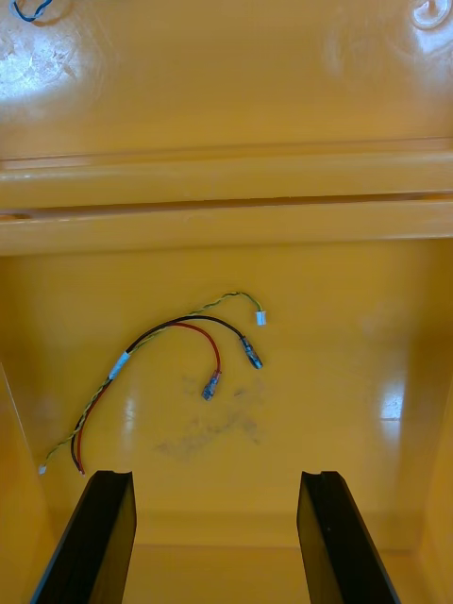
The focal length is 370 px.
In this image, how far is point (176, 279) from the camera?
0.224 m

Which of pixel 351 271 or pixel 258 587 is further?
pixel 258 587

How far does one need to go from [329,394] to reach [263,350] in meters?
0.056

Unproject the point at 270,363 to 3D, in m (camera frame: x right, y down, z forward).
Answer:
(0.034, 0.040, 0.241)

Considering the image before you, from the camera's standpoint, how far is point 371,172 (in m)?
0.136

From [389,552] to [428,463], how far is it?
0.093 m

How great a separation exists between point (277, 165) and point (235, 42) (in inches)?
3.37

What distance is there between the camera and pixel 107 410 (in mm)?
261

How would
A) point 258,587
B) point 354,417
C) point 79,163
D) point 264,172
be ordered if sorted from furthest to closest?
point 258,587 > point 354,417 > point 79,163 > point 264,172

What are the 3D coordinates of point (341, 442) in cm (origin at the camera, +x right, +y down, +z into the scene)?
(8.7, 9.9, 26.2)

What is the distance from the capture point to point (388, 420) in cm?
25.3

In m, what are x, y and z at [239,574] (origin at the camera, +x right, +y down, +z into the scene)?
(0.017, 0.217, 0.294)

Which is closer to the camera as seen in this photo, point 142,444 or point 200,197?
point 200,197

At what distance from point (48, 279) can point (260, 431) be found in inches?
6.81

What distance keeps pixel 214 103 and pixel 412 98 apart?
0.098 meters

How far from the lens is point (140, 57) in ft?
0.594

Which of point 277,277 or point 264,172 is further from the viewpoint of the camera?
point 277,277

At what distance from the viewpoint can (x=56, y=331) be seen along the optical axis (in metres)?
0.241

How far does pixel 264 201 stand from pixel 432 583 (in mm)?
312

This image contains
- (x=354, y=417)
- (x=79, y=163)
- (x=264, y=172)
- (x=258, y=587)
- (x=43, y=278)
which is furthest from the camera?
(x=258, y=587)

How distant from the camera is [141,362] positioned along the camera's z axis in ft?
0.807

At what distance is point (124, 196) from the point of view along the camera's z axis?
0.473 ft

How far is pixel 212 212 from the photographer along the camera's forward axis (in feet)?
0.475
